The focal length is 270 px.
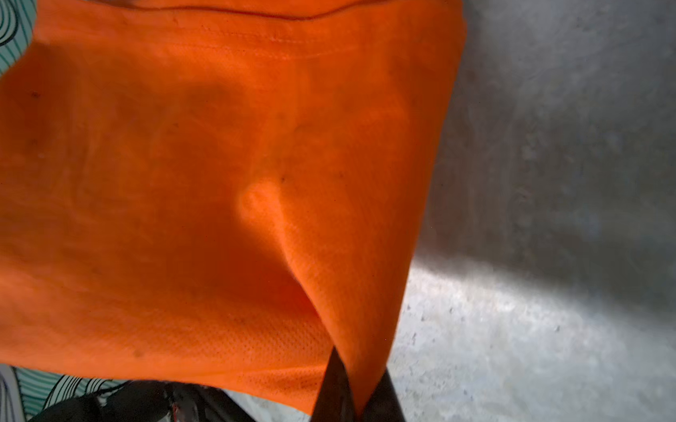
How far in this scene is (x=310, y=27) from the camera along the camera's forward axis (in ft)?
0.354

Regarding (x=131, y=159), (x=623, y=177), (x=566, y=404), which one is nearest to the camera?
(x=623, y=177)

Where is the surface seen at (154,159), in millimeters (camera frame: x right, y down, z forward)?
(-91, -24, 139)

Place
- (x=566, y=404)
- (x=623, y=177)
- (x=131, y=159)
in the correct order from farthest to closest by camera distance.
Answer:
(x=131, y=159) > (x=566, y=404) > (x=623, y=177)

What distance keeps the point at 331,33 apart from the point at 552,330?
13.9cm

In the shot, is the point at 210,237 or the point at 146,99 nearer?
the point at 210,237

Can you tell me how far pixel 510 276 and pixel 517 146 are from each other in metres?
0.048

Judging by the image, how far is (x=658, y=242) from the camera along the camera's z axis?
0.263 ft

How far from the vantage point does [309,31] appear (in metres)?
0.108

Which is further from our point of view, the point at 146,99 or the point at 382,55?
the point at 146,99

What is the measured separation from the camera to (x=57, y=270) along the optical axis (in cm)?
12.1

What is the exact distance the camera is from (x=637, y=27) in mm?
73

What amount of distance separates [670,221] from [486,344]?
76 mm

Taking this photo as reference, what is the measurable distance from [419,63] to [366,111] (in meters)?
0.023

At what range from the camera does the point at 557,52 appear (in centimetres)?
8.4

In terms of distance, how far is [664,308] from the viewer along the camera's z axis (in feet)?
0.272

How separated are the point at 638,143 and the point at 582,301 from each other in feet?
0.176

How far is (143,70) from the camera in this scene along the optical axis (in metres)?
0.147

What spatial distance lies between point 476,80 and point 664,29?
49 millimetres

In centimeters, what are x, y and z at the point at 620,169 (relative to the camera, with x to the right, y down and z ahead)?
(9.1, -1.2, 8.2)

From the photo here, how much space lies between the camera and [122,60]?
151mm

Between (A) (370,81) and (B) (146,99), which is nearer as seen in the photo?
(A) (370,81)

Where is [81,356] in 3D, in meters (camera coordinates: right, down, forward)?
(-0.101, 0.053, 0.113)
